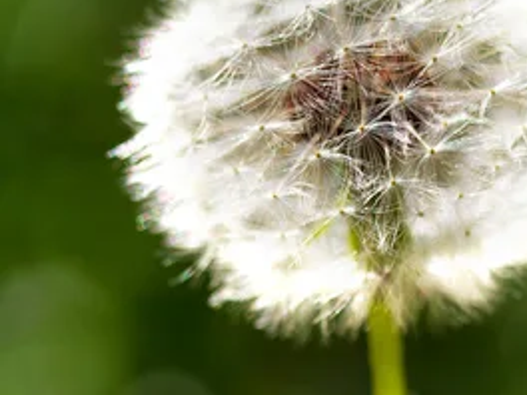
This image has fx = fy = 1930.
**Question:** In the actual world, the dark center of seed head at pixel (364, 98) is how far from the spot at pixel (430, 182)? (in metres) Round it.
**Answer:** It comes to 0.01 m.

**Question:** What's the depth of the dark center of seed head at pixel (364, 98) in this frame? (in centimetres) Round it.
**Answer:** Depth: 17 cm.

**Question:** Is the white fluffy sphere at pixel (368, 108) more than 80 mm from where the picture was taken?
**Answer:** Yes.

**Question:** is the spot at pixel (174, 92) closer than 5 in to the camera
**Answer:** No.

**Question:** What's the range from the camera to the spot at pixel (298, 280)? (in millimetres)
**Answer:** That's 178 mm.

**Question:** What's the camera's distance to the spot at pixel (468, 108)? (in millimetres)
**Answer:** I'd estimate 174 mm.

